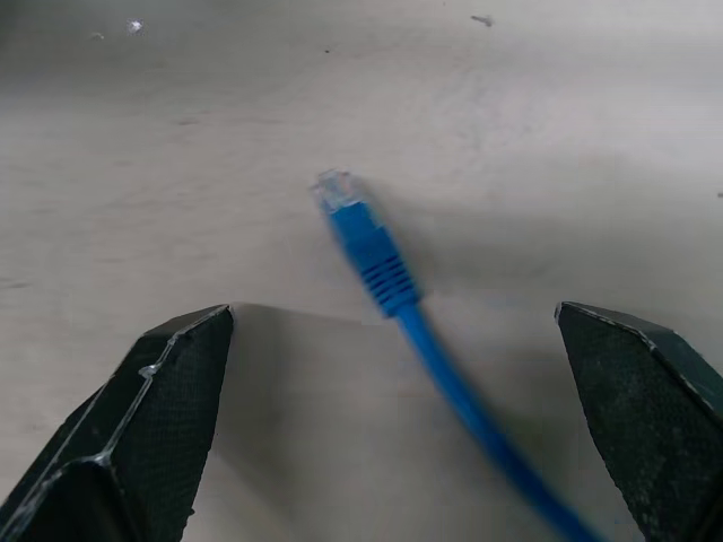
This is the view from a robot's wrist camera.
Which of the surface at (558, 157) and the surface at (267, 265) is at the greater distance from the camera?
Answer:
The surface at (558, 157)
For the log: distance between the surface at (284, 260) and the surface at (407, 463)?
Answer:
5.4 cm
How far is the surface at (267, 265) away from the surface at (376, 340)?
Answer:
3.2 cm
Give me the depth of the surface at (376, 340).
Answer:
10.3 cm
distance the surface at (558, 157) and the surface at (323, 430)
Answer:
10.1 cm
At what distance from the camera does the surface at (407, 463) appear?
Answer:
9.2 cm
Taking 20 cm as the threshold, is the surface at (323, 430) beyond it from the camera?
Answer:
No
